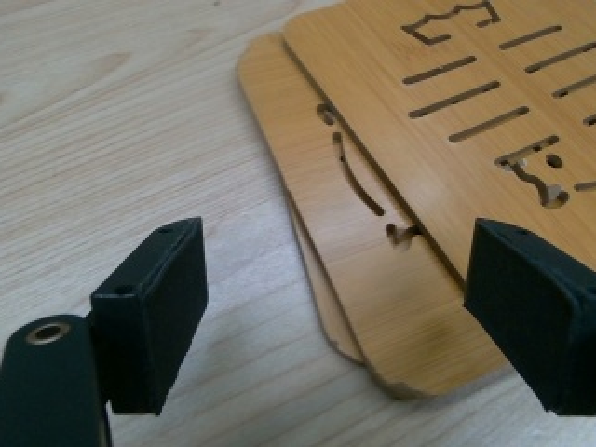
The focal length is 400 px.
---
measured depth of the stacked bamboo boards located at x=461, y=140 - 14.0 cm.
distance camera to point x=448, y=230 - 12.3 cm.
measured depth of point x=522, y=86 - 15.4 cm.
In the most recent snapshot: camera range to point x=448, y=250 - 11.9 cm.
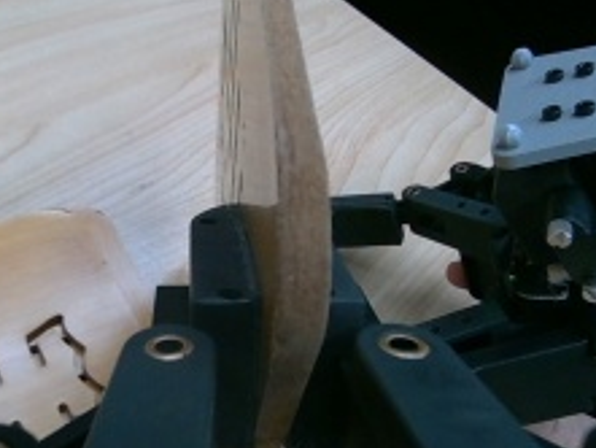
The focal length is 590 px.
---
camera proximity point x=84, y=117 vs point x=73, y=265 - Point x=73, y=265.
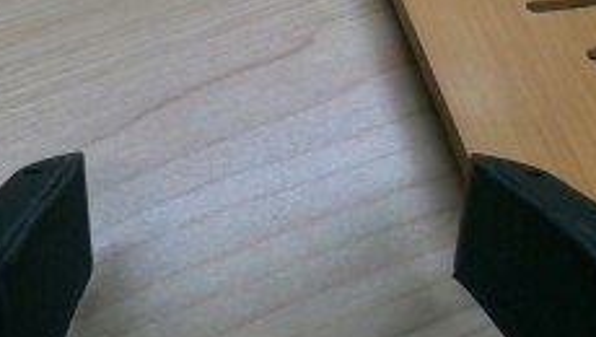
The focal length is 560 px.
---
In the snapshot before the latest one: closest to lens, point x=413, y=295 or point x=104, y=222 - Point x=104, y=222.
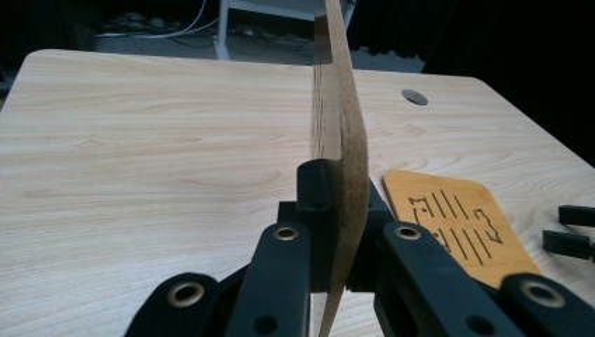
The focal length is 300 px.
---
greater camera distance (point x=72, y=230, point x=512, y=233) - Point x=512, y=233.
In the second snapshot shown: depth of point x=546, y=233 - 16.6 cm.
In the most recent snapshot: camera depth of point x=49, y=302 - 19.2 cm.
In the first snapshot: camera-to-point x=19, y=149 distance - 14.0 cm.
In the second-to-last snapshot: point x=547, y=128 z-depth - 12.5 cm.
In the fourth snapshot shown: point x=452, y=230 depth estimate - 31.3 cm.
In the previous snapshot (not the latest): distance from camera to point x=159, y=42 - 12.9 cm.
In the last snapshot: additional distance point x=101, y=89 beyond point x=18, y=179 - 9.9 cm.
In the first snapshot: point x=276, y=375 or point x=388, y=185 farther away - Point x=388, y=185.
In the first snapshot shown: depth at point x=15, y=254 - 12.1 cm.
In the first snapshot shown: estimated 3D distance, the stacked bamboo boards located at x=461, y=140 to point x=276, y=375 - 9.9 cm.
